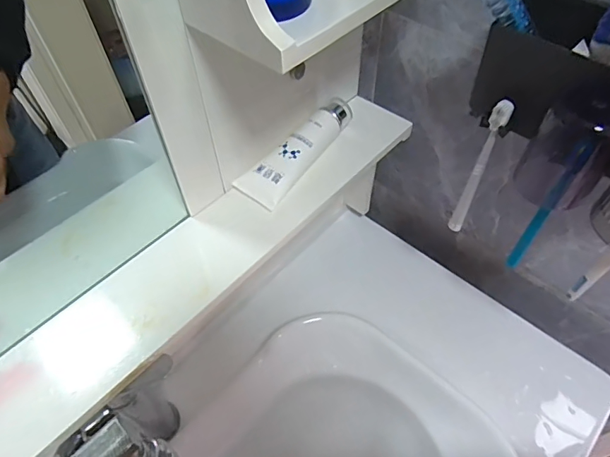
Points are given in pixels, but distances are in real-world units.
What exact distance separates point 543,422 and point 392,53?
51.6 cm

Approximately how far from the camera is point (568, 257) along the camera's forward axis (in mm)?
588

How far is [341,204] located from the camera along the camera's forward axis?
746 mm

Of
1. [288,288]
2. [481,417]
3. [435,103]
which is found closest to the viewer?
[481,417]

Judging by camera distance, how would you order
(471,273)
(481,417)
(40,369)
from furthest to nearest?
(471,273) > (481,417) > (40,369)

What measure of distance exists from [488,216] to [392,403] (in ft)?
0.97

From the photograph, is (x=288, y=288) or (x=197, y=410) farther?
(x=288, y=288)

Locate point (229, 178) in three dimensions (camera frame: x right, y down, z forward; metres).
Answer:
(-0.082, -0.054, 0.487)

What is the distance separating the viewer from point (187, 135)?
1.326 feet

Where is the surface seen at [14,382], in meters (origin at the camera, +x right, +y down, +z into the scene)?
(-0.244, 0.130, 0.375)

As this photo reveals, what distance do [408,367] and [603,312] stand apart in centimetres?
28.2

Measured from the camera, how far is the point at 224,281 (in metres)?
0.43

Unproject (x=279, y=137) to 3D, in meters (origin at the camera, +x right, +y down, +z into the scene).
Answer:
(-0.030, -0.105, 0.513)

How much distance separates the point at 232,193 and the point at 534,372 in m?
0.48

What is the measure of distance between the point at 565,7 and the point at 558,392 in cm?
46.9

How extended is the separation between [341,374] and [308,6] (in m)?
0.45

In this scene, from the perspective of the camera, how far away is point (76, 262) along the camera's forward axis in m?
0.45

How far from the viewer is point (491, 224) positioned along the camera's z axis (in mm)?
647

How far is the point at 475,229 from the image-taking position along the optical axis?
67.2 centimetres

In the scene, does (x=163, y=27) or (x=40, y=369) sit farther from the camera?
(x=40, y=369)

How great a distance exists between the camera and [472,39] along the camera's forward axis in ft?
1.62

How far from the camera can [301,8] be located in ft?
1.04
